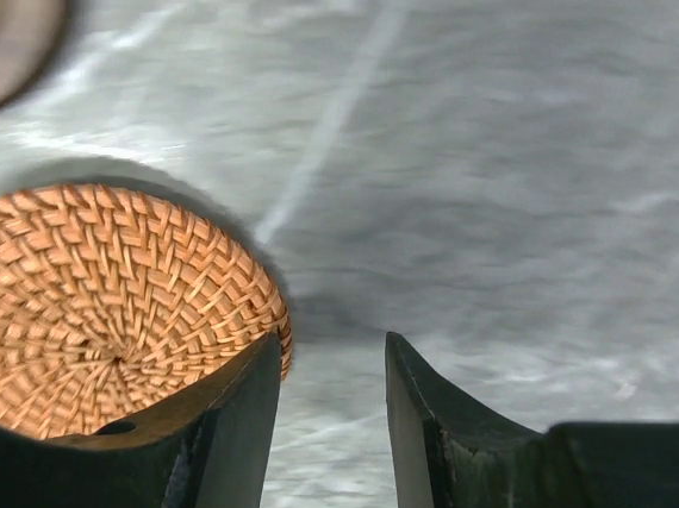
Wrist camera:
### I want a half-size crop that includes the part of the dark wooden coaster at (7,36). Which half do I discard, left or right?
right

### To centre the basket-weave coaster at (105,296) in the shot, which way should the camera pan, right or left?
left

